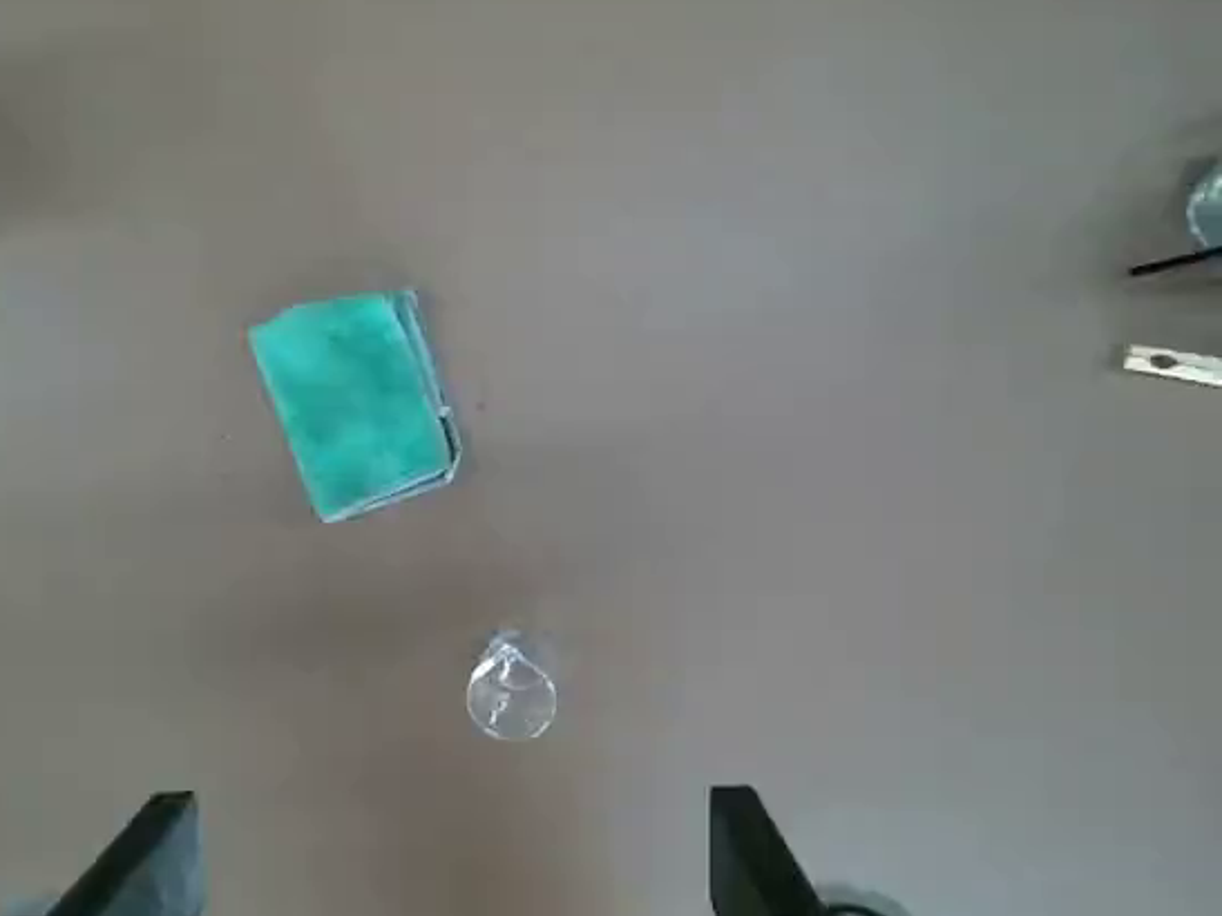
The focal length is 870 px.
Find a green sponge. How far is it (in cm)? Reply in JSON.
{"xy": [345, 363], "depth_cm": 59.8}
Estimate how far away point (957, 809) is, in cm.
64.0
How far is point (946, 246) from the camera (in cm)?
57.6
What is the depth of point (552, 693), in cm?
63.9
